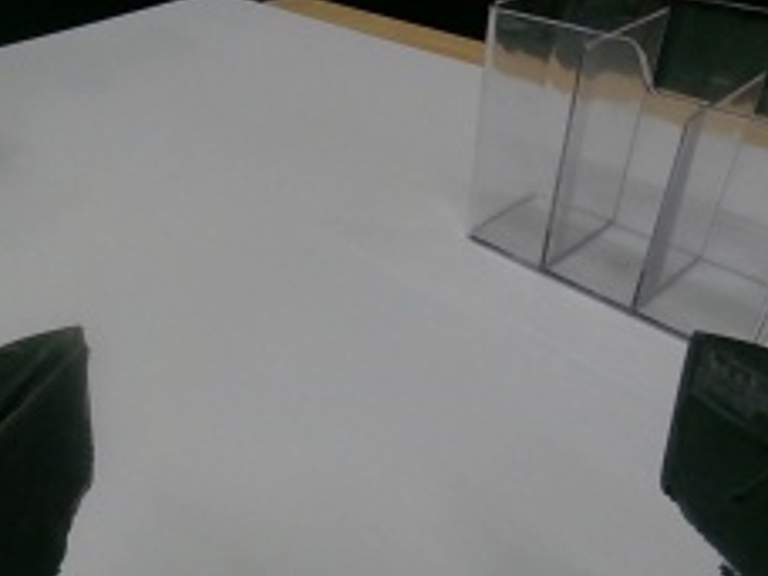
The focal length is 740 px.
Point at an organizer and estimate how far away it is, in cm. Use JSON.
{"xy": [685, 112], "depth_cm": 24.0}
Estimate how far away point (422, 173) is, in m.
0.39
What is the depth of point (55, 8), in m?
0.97
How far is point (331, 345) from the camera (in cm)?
28.1
